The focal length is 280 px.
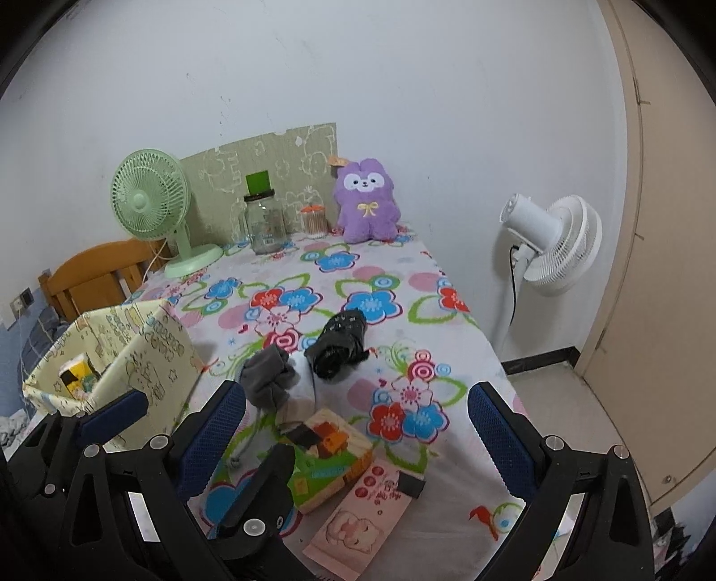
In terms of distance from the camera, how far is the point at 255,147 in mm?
588

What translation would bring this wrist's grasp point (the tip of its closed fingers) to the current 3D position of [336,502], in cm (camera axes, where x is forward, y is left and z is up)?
(2.9, 1.5, -10.1)

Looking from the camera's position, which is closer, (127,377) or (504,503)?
(504,503)

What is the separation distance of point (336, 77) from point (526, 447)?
2.466 ft

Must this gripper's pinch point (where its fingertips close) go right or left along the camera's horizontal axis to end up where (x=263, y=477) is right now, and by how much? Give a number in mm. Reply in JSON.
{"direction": "left", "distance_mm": 35}

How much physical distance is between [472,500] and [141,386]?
0.28 meters

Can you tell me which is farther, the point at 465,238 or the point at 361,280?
the point at 465,238

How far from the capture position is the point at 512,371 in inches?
42.27

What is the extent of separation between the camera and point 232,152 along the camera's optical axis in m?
0.59

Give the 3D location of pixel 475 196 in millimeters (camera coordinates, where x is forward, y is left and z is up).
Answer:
(675, -332, 306)

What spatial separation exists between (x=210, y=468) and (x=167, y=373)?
199mm

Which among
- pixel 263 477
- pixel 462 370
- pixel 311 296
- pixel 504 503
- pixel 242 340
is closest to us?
pixel 263 477

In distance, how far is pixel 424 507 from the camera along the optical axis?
0.15 m

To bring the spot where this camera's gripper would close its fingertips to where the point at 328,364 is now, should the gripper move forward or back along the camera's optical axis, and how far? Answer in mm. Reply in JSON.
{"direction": "forward", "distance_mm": 108}

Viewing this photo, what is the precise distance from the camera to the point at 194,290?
19.02 inches

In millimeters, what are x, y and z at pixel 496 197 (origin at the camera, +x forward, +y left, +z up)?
(673, -405, 313)

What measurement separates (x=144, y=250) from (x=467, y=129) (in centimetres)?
100.1

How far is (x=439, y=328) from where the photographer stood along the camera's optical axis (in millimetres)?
312

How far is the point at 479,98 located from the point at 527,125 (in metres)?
0.17

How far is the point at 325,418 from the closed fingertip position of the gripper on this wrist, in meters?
0.09

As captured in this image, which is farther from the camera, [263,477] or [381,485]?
[381,485]

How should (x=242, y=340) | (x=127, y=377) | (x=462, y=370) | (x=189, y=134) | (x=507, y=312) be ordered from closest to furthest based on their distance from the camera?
(x=127, y=377) < (x=462, y=370) < (x=242, y=340) < (x=189, y=134) < (x=507, y=312)

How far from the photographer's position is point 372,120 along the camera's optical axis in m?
0.57

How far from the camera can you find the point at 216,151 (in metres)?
0.58

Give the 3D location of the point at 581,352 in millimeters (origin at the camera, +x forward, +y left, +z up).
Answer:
(961, -1064, -216)

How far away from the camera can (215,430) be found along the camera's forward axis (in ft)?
0.27

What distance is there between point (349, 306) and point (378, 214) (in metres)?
0.28
